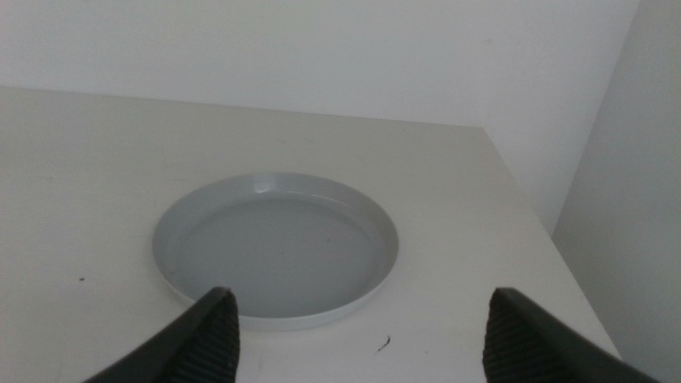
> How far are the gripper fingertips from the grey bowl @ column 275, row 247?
About 280 mm.
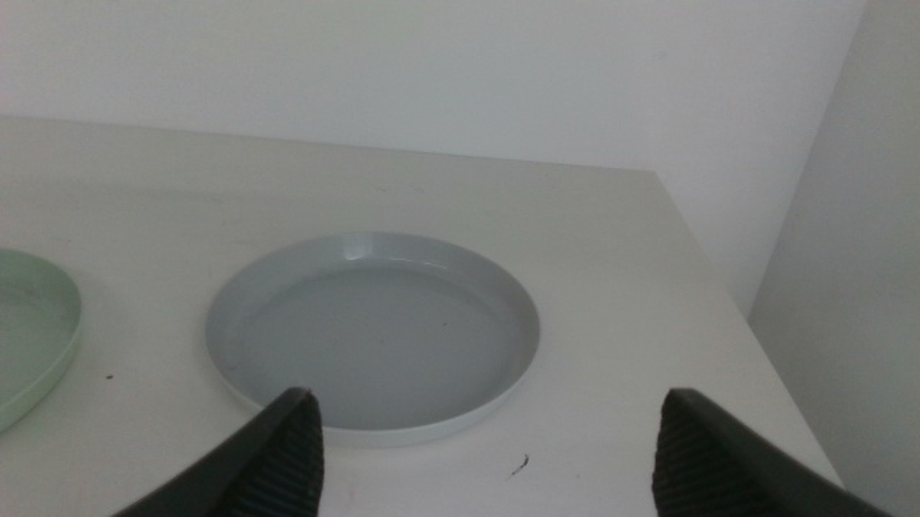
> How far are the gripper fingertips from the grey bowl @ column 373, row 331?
About 283 mm.
